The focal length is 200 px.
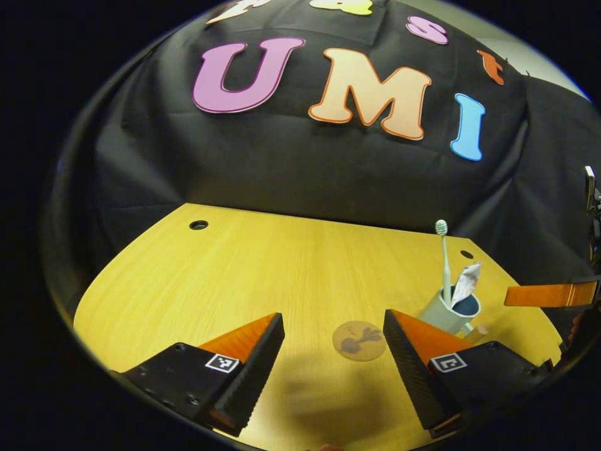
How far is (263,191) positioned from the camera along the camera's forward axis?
0.580 meters

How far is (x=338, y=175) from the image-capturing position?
1.780 feet

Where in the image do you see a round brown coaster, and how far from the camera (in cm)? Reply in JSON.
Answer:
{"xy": [359, 340], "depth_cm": 23.5}

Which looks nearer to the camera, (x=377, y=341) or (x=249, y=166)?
(x=377, y=341)

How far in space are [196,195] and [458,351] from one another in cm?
70.5

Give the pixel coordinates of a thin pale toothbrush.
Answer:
(444,257)

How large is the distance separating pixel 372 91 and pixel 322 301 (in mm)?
594

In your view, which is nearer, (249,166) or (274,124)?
(274,124)

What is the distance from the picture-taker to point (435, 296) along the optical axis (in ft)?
0.696

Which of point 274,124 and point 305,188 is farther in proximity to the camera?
point 305,188

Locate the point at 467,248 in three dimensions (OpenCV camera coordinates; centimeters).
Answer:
(57.8, 8.9, 51.8)

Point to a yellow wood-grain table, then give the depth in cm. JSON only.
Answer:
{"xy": [236, 282], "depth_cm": 33.5}

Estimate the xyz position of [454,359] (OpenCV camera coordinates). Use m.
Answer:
(0.067, 0.071, 0.051)

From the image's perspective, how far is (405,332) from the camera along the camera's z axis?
3.83 inches

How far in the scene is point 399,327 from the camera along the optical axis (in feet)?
0.342

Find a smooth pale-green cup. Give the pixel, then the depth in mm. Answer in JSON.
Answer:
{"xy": [446, 313], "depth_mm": 174}

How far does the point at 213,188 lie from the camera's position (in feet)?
1.899

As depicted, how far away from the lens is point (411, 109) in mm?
420

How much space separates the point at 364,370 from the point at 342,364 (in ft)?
0.100

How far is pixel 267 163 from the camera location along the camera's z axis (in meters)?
0.534

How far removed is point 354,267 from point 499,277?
47.0 cm

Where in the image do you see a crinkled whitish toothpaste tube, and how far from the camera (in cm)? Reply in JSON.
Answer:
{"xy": [466, 282], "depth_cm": 18.9}
